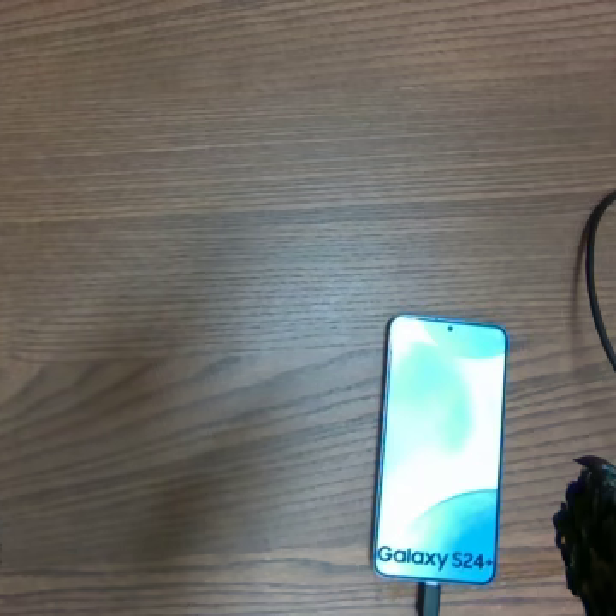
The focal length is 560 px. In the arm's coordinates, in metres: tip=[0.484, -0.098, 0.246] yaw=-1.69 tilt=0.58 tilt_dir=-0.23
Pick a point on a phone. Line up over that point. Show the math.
Phone: pixel (440, 459)
Spot straight below the gripper: (229, 414)
Error right in the picture ≈ 0.129 m
Error up in the picture ≈ -0.026 m
Picture right, in the arm's axes = (cos(yaw), sin(yaw)) = (cos(-1.69), sin(-1.69)) = (-0.119, -0.993)
Picture up, in the arm's axes = (-sin(yaw), cos(yaw)) = (0.993, -0.119)
Move = error right * picture right + error up * picture up = 0.129 * (-0.119, -0.993) + (-0.026) * (0.993, -0.119) = (-0.041, -0.125) m
Goal = tip + move = (0.484, -0.098) + (-0.041, -0.125) = (0.443, -0.223) m
Length of the move = sqrt((-0.041)^2 + (-0.125)^2) = 0.132 m
Lined up already (within 0.02 m)? 0.132 >= 0.02, so no
